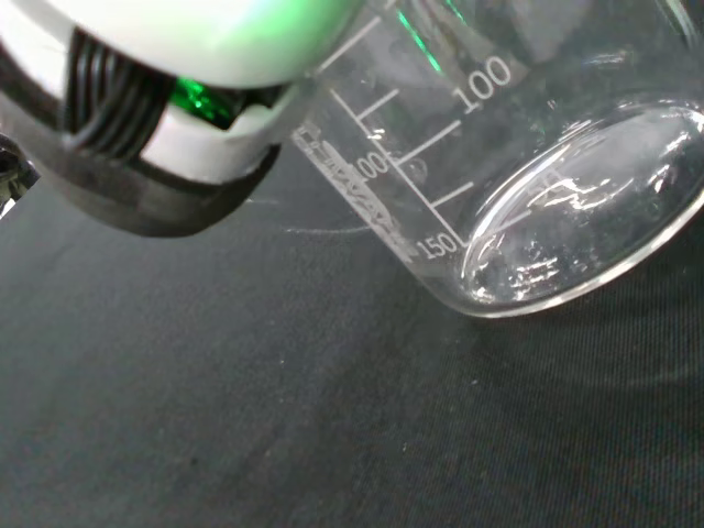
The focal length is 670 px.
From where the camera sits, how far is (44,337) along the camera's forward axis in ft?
1.001

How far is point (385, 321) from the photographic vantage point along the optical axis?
16.2 centimetres

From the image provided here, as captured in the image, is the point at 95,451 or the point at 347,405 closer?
the point at 347,405

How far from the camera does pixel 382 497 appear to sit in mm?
125

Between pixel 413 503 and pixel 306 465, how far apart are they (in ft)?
0.101

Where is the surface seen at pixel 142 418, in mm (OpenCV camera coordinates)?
(-63, 46, 200)

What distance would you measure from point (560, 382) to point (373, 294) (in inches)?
2.51

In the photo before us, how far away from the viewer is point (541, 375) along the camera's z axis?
123 mm

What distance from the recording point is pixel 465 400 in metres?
0.129

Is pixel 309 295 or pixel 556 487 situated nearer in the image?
pixel 556 487

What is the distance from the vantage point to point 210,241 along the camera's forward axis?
0.877ft

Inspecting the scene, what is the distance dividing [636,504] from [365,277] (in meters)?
0.097

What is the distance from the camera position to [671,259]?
12.4cm

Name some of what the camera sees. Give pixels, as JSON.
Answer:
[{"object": "held beaker", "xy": [516, 208]}]

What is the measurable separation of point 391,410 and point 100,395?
0.129 m

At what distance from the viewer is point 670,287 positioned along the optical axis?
12.0 centimetres

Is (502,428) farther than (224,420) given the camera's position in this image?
No

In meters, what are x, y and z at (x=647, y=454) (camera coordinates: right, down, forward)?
(0.044, 0.028, 0.101)
